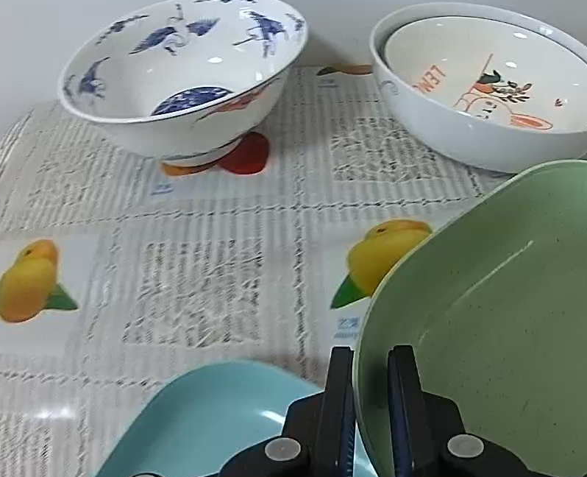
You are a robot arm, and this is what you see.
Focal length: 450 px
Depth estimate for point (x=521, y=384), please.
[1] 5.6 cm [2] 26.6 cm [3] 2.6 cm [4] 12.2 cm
[4] 12.2 cm
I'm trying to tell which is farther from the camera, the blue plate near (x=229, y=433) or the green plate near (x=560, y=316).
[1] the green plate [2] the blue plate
[2] the blue plate
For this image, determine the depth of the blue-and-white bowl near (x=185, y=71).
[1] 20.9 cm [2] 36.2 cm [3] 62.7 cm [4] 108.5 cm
[2] 36.2 cm
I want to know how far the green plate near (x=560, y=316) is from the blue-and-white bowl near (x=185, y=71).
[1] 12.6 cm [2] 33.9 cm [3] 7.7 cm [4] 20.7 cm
[2] 33.9 cm
